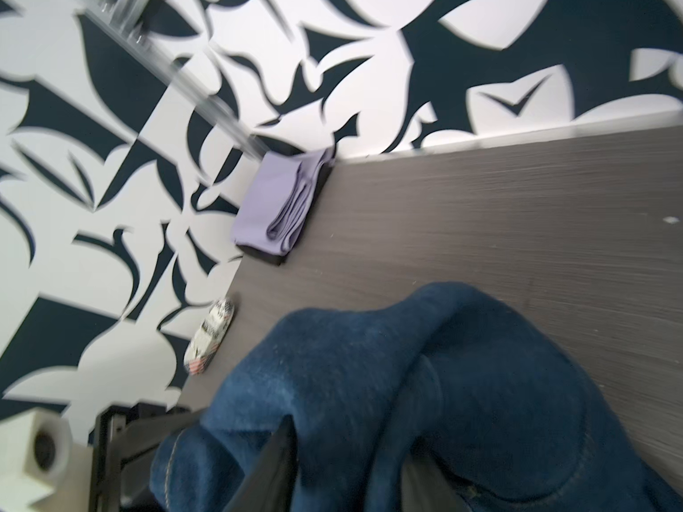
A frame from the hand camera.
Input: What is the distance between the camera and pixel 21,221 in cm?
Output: 51.8cm.
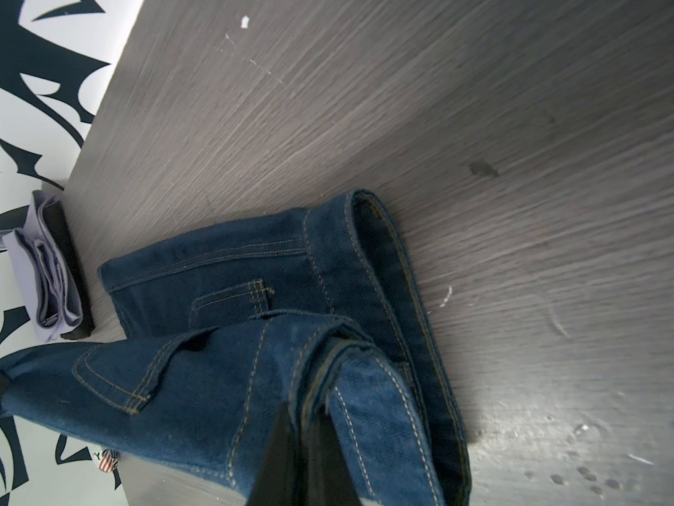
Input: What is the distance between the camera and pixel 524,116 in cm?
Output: 12.6cm.
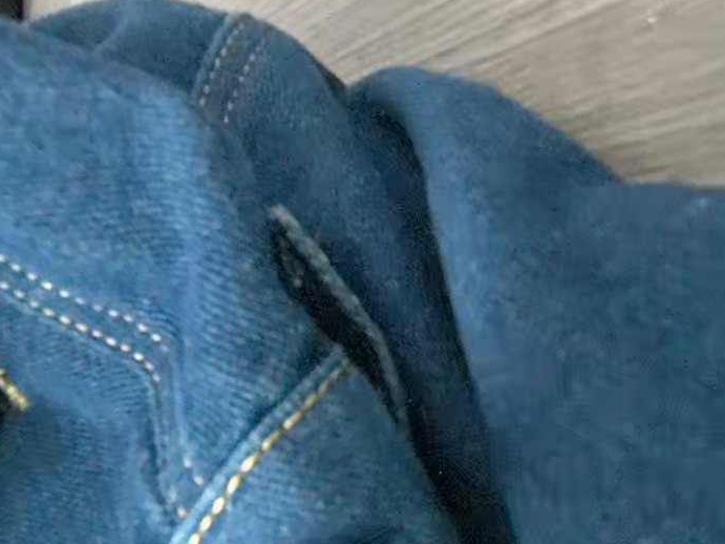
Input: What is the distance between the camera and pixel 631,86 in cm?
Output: 12.3cm.
